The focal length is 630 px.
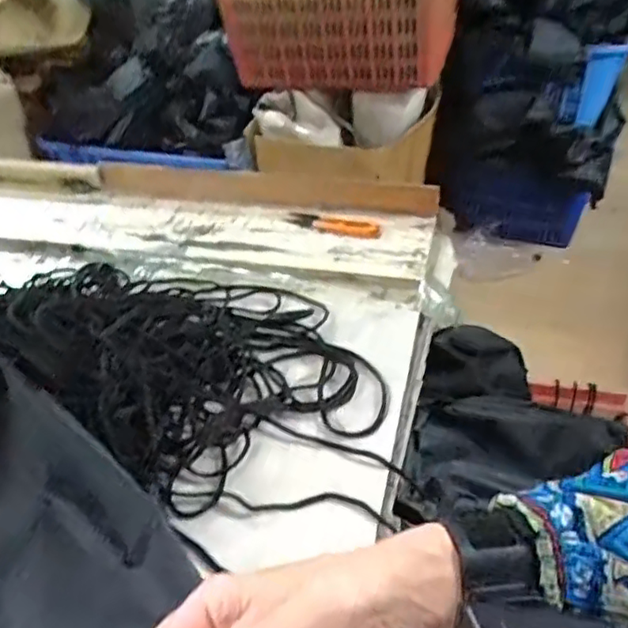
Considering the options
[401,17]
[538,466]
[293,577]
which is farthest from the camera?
[401,17]

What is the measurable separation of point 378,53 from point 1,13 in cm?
105.3

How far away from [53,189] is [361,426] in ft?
1.577

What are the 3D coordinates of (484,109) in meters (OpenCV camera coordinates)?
(0.418, -0.502, 1.552)

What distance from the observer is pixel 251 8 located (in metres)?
1.369

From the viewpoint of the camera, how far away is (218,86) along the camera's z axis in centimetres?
165.5

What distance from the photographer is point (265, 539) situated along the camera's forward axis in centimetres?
38.2

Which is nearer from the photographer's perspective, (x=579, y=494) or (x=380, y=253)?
(x=579, y=494)

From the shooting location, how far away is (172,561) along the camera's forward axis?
33.9 cm

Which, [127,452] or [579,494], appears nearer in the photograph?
[579,494]

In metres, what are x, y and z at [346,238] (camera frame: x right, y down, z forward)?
(0.031, -0.071, 0.598)

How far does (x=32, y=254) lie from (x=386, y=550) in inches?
19.46

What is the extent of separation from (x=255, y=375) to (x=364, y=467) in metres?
0.113

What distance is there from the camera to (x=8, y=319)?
17.45 inches

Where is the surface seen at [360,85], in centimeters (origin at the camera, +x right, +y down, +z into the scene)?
(10.9, -54.0, 149.3)

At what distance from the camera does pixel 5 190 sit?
2.284 ft

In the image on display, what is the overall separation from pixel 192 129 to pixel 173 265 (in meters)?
1.149

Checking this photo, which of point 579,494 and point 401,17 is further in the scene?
point 401,17

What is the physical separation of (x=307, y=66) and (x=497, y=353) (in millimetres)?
841

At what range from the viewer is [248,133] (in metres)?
1.431

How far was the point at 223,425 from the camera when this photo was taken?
0.439m

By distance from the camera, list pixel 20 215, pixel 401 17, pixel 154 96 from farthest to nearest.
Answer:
pixel 154 96, pixel 401 17, pixel 20 215

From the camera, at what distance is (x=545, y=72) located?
5.459ft
